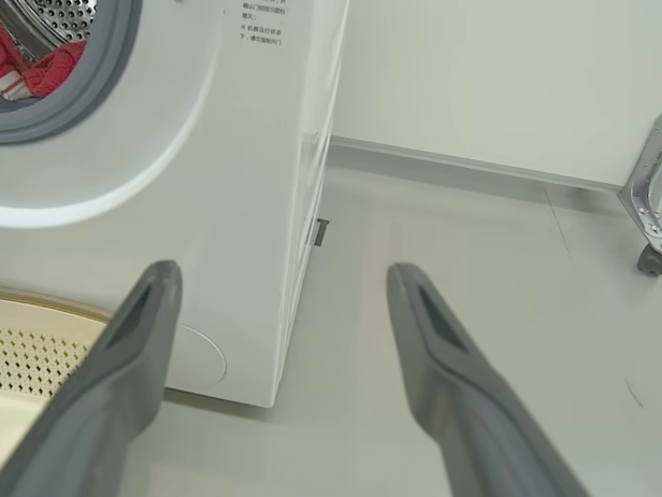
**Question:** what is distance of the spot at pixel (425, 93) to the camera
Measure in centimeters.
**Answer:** 93 centimeters, roughly.

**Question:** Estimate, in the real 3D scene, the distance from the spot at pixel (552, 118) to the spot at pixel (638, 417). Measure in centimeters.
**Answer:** Roughly 50 centimeters in a straight line.

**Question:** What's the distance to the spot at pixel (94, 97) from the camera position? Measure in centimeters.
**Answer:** Maybe 37 centimeters.

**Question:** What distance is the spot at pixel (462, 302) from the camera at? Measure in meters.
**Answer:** The depth is 0.78 meters.

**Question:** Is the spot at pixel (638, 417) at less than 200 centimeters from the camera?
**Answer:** yes

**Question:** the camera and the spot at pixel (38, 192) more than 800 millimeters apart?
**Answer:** no

